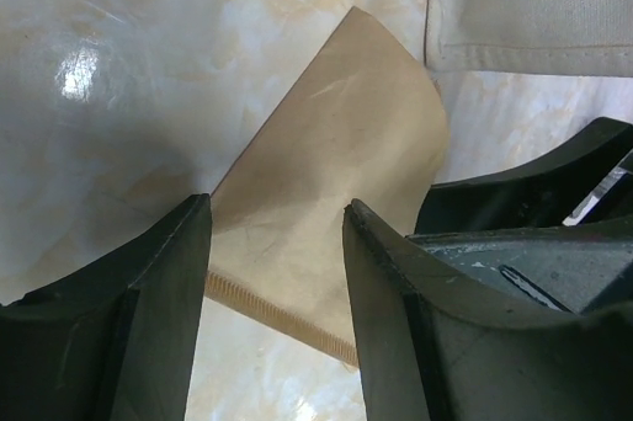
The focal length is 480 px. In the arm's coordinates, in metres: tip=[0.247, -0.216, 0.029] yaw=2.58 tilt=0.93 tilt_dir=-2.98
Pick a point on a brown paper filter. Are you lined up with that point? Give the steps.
Brown paper filter: pixel (357, 131)
Spot straight below the gripper: (238, 196)
Gap right in the image ≈ 0.057 m
Gap up in the image ≈ 0.012 m
Image right, in the arm's axes = (cos(yaw), sin(yaw)) = (cos(2.58), sin(2.58)) = (-0.846, 0.533)
Image up, in the arm's axes = (-sin(yaw), cos(yaw)) = (-0.533, -0.846)
Move = gap right × image right + gap up × image up = 0.057 × (-0.846, 0.533) + 0.012 × (-0.533, -0.846) = (-0.055, 0.020) m
Target = tip + move = (0.247, -0.216) + (-0.055, 0.020) = (0.192, -0.196) m
Length of the move = √((-0.055)² + 0.020²) = 0.059 m
Lined up (within 0.02 m)? 0.059 ≥ 0.02, so no
